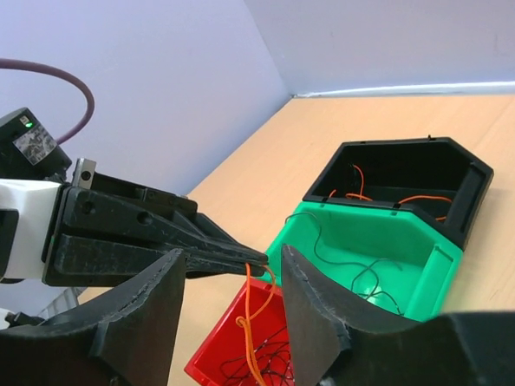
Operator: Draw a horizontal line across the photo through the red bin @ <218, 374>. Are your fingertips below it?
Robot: No.
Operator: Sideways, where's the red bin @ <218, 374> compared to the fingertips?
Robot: Left by 2.2 centimeters.
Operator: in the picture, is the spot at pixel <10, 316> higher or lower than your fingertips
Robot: Lower.
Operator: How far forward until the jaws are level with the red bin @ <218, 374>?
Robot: 1.5 centimeters.
